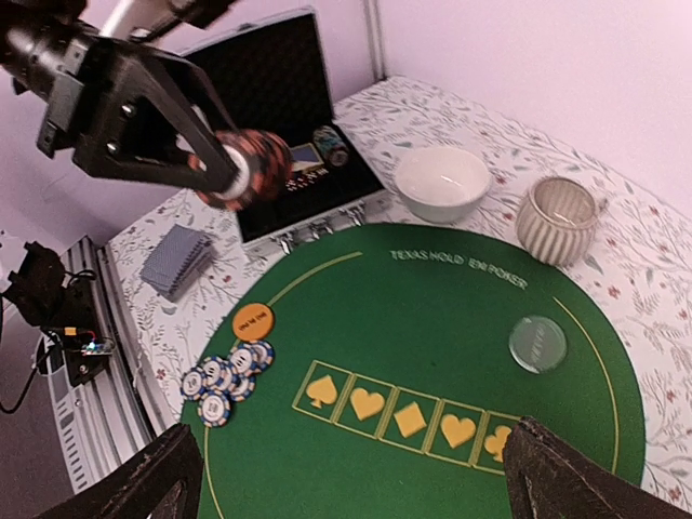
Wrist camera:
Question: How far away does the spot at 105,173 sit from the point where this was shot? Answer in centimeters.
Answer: 15.6 cm or so.

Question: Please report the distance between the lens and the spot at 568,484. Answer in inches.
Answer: 2.4 in or so.

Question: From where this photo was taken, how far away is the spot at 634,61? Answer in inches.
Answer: Estimated at 13.8 in.

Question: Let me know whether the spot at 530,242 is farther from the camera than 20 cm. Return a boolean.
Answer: True

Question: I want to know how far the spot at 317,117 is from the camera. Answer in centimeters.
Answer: Its depth is about 58.6 cm.

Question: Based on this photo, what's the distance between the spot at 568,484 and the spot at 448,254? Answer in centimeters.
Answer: Somewhere around 37.9 cm.

